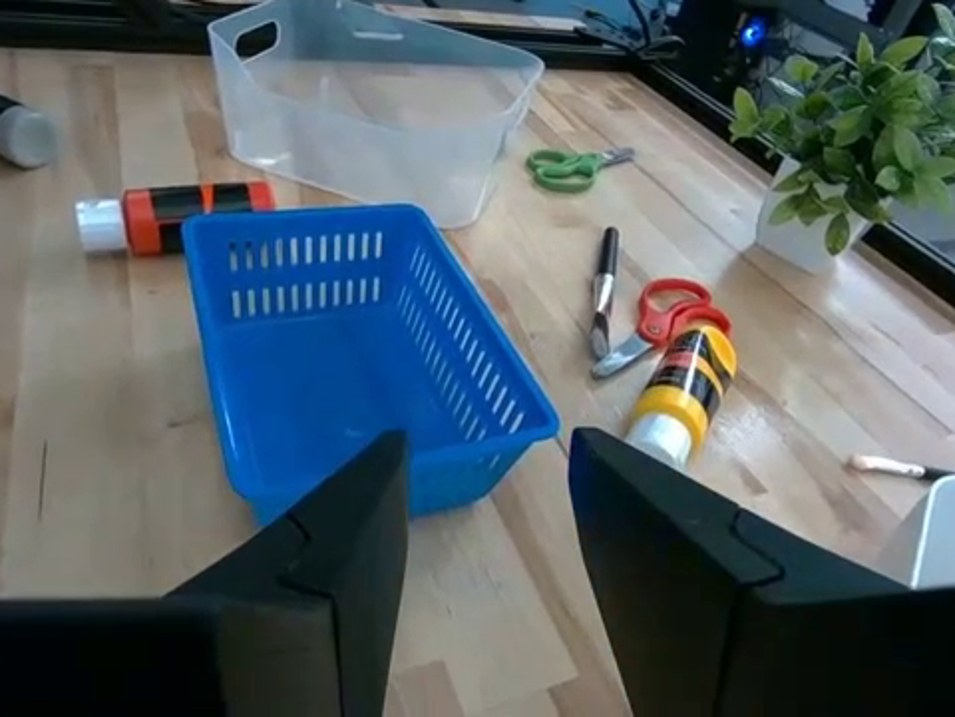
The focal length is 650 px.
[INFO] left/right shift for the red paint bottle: Left by 0.169 m
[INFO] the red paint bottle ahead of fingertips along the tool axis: 0.236 m
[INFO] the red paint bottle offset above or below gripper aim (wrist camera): Up by 0.003 m
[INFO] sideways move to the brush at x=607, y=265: Right by 0.092 m
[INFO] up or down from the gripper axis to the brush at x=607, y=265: Down
